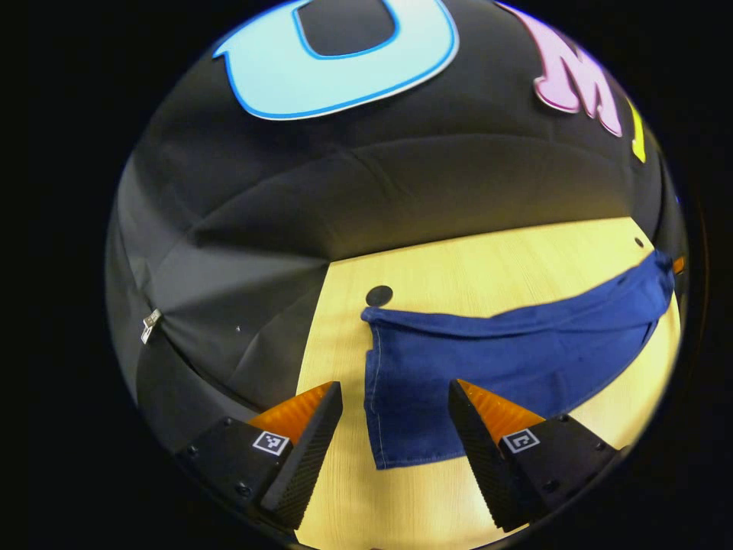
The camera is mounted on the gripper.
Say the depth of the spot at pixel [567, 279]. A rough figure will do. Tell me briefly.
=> Roughly 14 in.
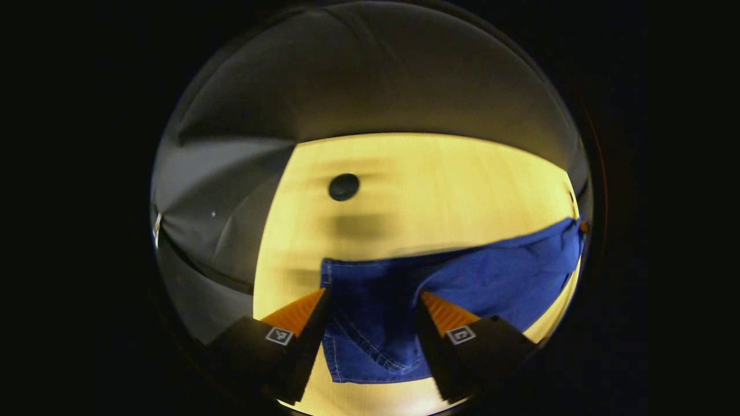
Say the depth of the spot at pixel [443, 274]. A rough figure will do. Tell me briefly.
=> Roughly 5 in.
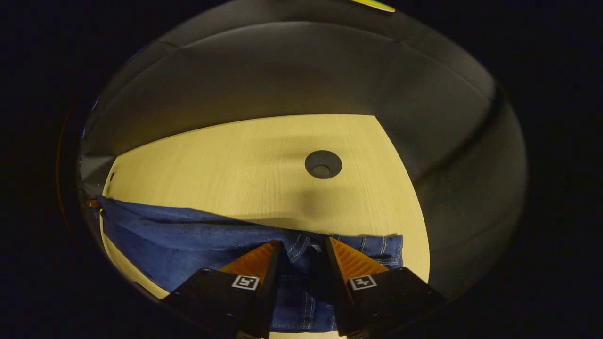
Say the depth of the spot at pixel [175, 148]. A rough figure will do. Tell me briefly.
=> Roughly 9 in.
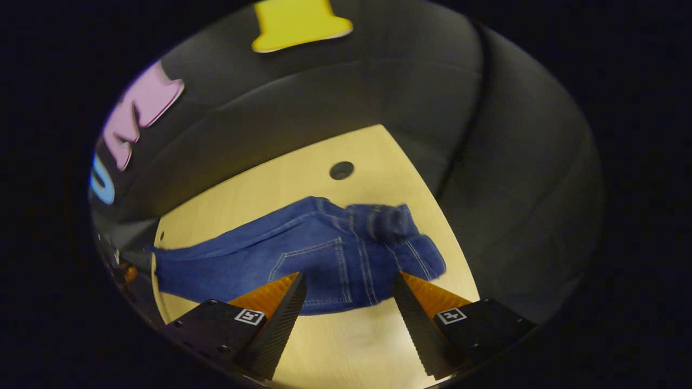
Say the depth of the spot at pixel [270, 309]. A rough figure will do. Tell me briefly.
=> Roughly 3 in.
